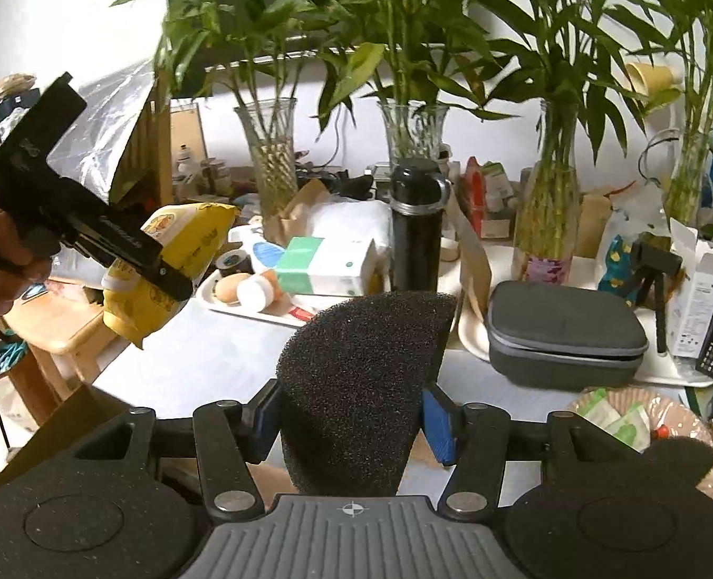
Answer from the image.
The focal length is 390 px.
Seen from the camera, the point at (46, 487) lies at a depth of 1.8 inches.
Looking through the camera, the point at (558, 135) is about 19.3 inches away.
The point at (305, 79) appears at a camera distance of 43.1 inches.
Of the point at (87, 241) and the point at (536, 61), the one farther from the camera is the point at (536, 61).
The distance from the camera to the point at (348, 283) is 21.6 inches.
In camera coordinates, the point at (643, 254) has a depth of 17.3 inches.
